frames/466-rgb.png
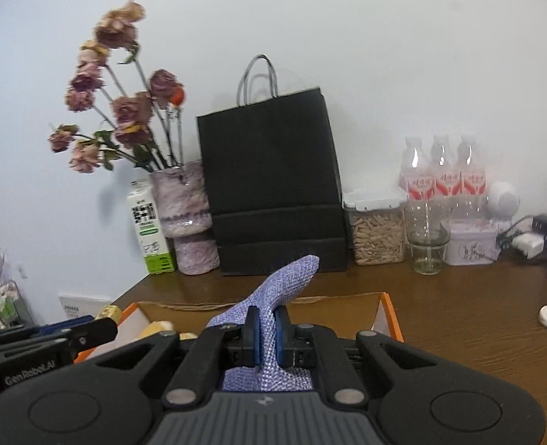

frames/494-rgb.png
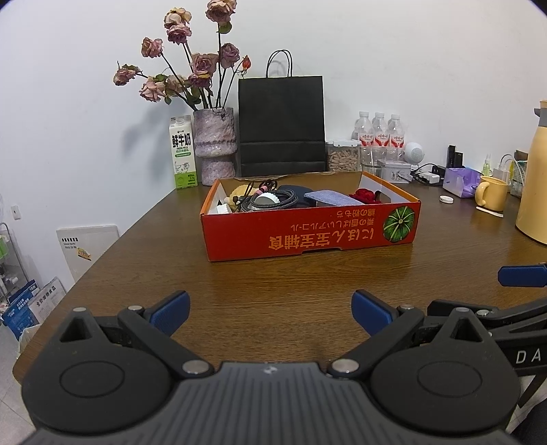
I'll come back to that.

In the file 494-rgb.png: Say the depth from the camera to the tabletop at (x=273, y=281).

about 312 mm

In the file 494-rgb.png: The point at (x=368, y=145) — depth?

about 767 mm

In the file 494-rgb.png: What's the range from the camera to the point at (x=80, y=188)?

about 885 mm

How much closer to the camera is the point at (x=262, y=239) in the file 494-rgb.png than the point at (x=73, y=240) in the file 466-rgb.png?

543 mm

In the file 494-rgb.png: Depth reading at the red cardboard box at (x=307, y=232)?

about 347 mm

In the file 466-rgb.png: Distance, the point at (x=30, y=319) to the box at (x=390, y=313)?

about 1985 mm

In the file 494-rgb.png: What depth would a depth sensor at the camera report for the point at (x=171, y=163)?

about 861 mm

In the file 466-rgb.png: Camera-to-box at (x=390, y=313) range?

about 248 mm

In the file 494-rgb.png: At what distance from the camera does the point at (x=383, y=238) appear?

about 365 mm

